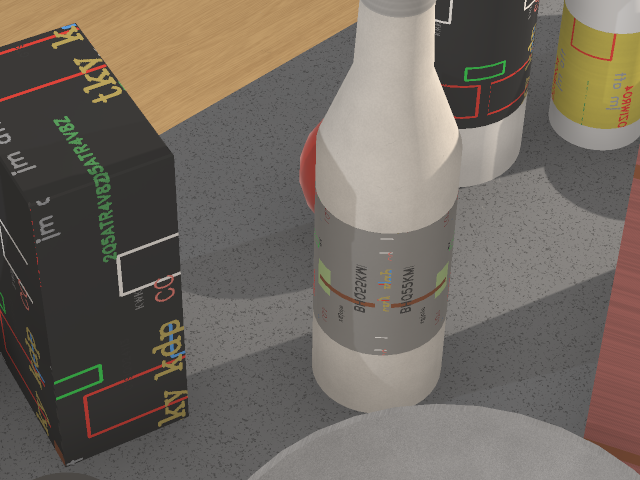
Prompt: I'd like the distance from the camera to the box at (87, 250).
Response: 70.3 centimetres

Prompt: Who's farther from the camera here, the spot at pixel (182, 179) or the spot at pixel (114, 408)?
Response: The spot at pixel (182, 179)

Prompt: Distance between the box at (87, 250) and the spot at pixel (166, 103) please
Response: 145.7 centimetres

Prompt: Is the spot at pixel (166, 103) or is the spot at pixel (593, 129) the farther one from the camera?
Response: The spot at pixel (166, 103)

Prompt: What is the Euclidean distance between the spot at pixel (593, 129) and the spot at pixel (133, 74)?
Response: 131.7 centimetres

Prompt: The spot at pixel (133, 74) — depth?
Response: 218.4 centimetres

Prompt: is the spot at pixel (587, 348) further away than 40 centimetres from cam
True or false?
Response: True

